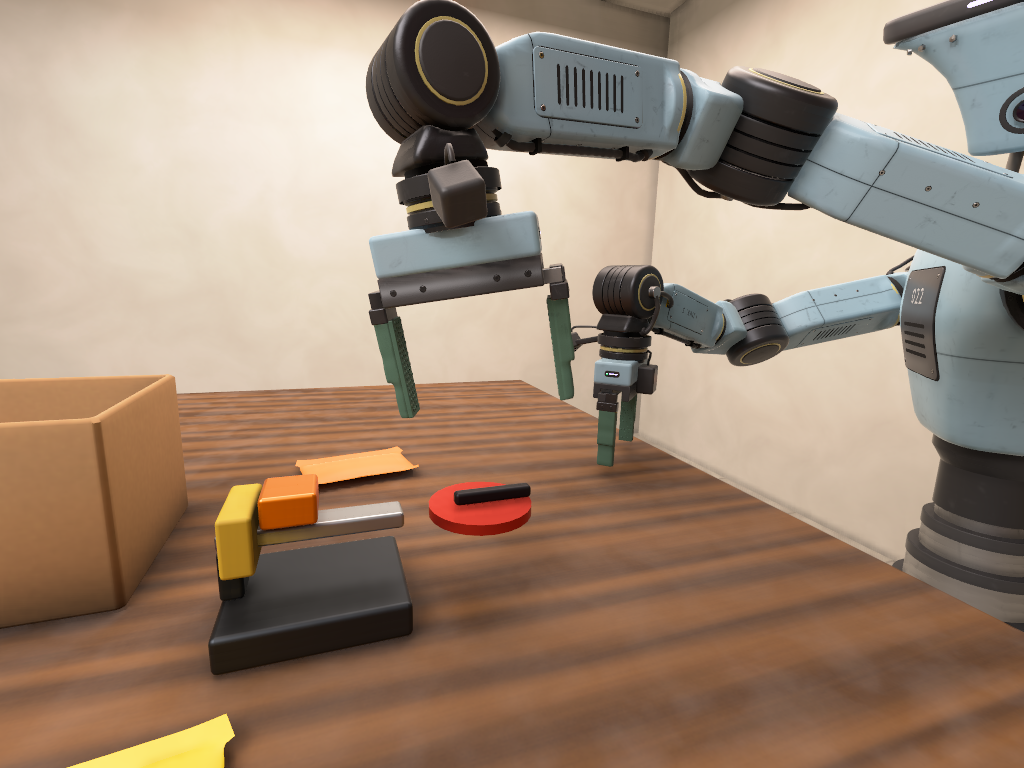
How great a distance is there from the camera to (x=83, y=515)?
1.093ft

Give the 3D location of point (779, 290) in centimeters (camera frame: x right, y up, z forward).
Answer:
(129.2, 45.1, 239.8)

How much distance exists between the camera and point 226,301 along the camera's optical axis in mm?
2576

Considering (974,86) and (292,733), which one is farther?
(974,86)

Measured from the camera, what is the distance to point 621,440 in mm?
785

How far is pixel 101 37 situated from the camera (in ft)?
7.281

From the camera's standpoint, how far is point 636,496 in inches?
22.53

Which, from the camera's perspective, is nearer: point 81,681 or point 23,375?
point 81,681

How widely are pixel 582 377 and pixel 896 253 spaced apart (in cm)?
183.7

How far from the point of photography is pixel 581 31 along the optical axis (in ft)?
9.643

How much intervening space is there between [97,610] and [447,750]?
0.275 m

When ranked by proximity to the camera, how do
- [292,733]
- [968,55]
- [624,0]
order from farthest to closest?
1. [624,0]
2. [968,55]
3. [292,733]

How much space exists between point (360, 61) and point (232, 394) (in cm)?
230.6

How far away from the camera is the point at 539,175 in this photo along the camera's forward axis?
301.5 centimetres

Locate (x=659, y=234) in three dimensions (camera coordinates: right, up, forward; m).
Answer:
(0.964, 0.977, 3.245)

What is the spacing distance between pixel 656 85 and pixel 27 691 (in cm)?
56.2

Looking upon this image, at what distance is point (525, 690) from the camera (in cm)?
29.2

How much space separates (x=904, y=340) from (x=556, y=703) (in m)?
0.713

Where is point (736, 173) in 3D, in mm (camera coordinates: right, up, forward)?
(191, 179, 423)

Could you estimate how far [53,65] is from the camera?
2183mm

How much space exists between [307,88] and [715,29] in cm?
220.4

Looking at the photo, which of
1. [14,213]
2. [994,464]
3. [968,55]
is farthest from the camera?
[14,213]

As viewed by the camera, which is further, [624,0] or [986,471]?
[624,0]
